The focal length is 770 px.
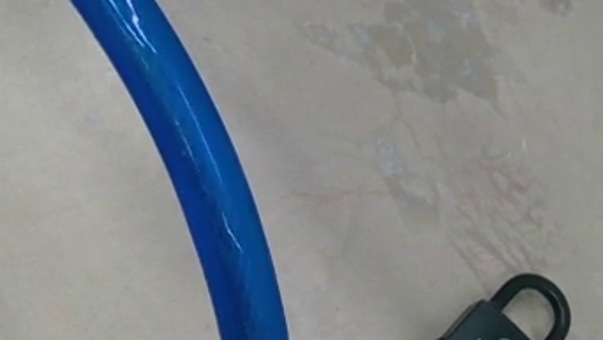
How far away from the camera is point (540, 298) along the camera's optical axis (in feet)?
1.322

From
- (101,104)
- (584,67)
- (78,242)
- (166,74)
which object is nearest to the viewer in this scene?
(166,74)

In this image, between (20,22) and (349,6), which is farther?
(349,6)

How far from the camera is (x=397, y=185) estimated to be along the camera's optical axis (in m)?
0.409

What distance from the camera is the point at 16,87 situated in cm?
38.2

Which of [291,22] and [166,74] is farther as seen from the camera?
[291,22]

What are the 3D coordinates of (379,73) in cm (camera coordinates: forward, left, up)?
(43.3, -4.3, 5.2)

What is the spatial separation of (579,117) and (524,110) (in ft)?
0.114

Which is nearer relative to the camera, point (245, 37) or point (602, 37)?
point (245, 37)

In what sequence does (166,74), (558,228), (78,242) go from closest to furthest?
(166,74)
(78,242)
(558,228)

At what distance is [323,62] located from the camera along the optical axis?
428 millimetres

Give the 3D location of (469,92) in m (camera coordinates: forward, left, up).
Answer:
(0.442, -0.095, 0.043)

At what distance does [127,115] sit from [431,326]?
0.187m

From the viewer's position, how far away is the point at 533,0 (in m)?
0.478

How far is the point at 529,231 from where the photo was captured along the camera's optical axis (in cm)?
41.7

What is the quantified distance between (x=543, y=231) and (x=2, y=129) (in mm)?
286

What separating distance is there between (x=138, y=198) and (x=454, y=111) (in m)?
0.181

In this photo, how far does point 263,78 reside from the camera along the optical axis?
0.415 metres

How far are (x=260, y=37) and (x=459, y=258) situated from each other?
159 millimetres

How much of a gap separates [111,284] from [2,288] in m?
0.049

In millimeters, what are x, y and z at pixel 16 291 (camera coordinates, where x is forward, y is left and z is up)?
(344, 131, -56)

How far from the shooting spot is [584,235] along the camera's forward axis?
42.4cm

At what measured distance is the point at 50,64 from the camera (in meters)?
0.391
